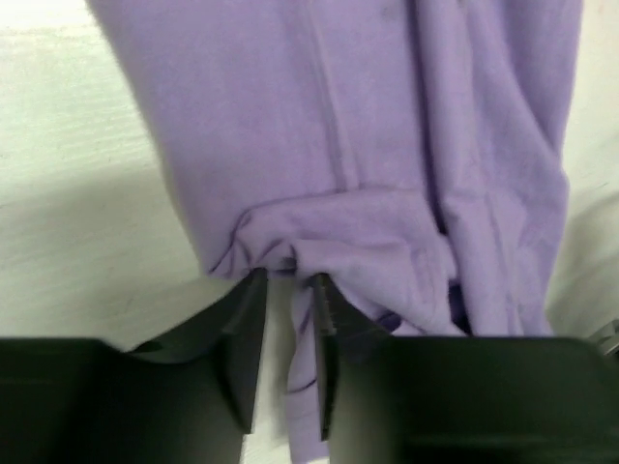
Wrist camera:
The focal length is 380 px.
### Using depth, how far is pixel (x=202, y=261) from the lavender cloth at (x=387, y=145)? Roughly is fine. Tell me briefly.
10 centimetres or so.

### Checking: how far is the lavender cloth at (x=387, y=145) from my camera right now? Roughly is fine. Tell me briefly.
Around 17 centimetres.

### Please report the distance between the lens and pixel (x=189, y=298). Roughly is fine. Tell me briefly.
It's about 15 centimetres away.

### Quick one: depth of pixel (x=356, y=58)? Roughly is fine. Tell me briefly.
Somewhere near 15 centimetres.

